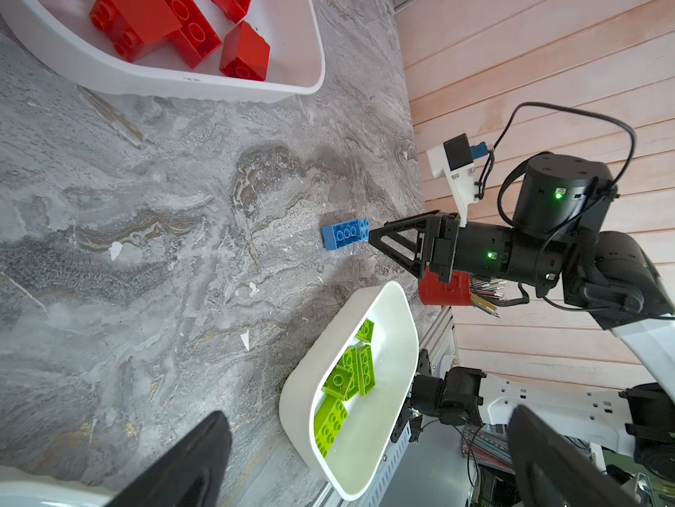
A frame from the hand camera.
Describe the move, relative to the hand, that would put the fingertips at the small red lego at (136, 23). Round it. 16 cm left, 14 cm up, 19 cm forward
